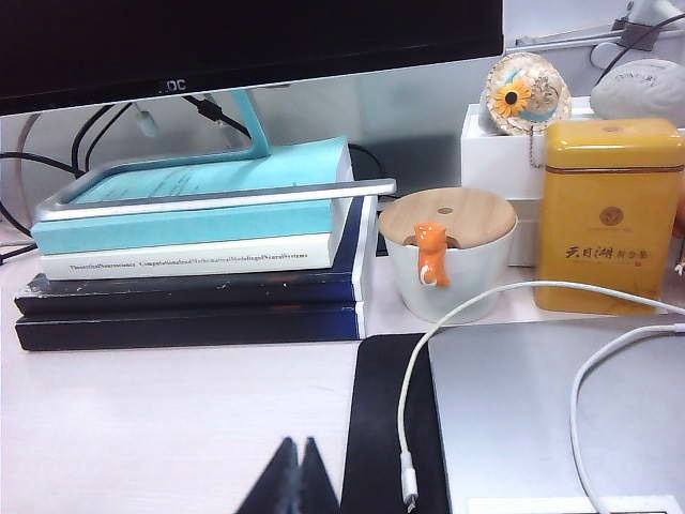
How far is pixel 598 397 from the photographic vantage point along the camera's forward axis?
27.1cm

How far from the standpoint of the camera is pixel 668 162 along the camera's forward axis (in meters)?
0.313

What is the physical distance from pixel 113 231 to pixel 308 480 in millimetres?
376

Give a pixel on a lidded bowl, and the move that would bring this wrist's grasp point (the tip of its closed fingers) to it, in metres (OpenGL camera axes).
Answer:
(448,269), offset (0.081, 0.027, -0.254)

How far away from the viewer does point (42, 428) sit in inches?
13.28

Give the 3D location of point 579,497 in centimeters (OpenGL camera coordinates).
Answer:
(10.5, -11.1, -22.3)

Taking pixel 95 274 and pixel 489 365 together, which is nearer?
pixel 489 365

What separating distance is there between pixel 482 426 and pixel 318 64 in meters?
0.297

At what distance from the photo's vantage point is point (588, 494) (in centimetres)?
22.4

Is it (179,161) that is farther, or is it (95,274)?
(179,161)

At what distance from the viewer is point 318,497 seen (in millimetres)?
78

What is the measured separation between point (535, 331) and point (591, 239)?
8.4cm

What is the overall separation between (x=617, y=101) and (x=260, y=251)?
30.5cm

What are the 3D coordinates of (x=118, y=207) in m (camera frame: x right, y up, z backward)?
(-0.192, 0.040, -0.408)

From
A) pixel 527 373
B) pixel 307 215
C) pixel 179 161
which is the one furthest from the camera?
pixel 179 161

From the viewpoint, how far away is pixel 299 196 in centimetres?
39.2

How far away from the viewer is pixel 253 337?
391mm

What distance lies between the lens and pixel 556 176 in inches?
13.47

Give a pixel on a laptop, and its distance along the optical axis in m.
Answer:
(557,419), 0.263 m

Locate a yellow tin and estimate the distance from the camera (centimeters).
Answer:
(610, 214), 34.0 centimeters

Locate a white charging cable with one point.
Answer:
(408, 475)
